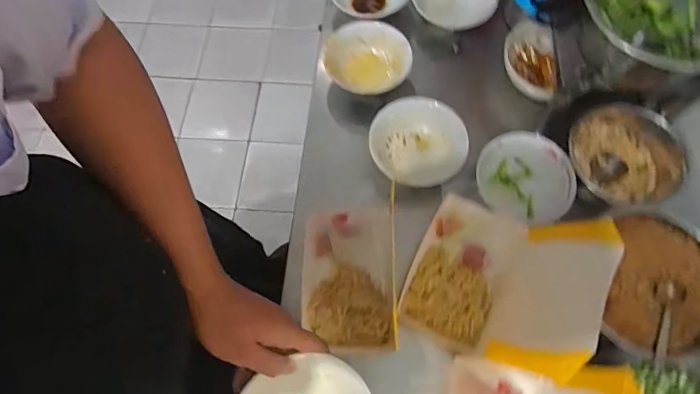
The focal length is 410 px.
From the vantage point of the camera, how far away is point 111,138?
39.2cm

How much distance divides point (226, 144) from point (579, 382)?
1615 millimetres

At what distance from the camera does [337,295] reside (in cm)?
59.5

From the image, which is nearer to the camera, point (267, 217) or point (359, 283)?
point (359, 283)

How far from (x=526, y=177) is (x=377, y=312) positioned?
0.333 metres

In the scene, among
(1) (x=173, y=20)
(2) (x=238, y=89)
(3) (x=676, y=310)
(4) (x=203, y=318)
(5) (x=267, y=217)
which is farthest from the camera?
(1) (x=173, y=20)

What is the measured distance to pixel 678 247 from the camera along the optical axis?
1.740ft

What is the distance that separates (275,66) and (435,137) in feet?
4.444

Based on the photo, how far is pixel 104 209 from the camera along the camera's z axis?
1.277 feet

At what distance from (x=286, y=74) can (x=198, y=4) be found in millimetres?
665

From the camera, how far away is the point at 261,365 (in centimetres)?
41.5

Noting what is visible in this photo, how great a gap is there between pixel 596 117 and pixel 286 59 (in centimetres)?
146.5

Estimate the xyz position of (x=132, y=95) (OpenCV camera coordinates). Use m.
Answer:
(-0.205, -0.096, 0.388)

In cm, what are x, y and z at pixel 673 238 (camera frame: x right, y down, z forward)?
(42.9, 5.6, 53.4)

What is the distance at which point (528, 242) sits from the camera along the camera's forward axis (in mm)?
576

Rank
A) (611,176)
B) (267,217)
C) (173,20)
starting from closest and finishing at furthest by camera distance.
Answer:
1. (611,176)
2. (267,217)
3. (173,20)

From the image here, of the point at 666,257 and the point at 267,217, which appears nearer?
the point at 666,257

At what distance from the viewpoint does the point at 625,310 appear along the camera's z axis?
1.665 ft

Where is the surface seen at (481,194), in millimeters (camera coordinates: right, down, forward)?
(209, -4, 641)

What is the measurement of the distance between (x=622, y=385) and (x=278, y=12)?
79.55 inches

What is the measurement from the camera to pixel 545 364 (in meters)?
0.444

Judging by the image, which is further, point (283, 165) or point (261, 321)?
point (283, 165)

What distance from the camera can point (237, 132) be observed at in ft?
5.862
